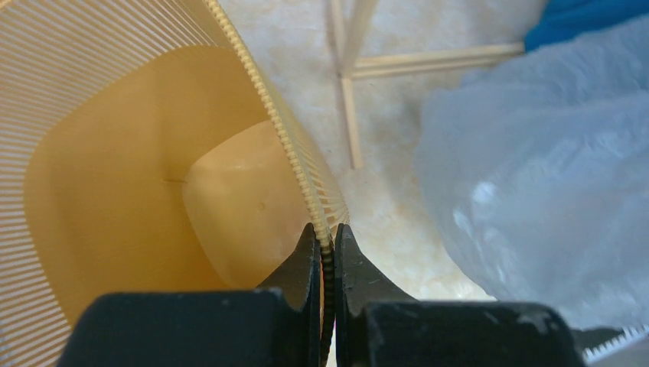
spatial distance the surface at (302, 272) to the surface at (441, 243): 42.7 centimeters.
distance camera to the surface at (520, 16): 50.6 centimeters.
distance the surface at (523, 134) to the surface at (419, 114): 25.3 centimeters.
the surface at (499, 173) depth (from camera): 23.7 centimeters.
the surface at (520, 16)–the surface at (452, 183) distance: 40.3 centimeters.
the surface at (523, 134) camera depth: 24.2 centimeters.
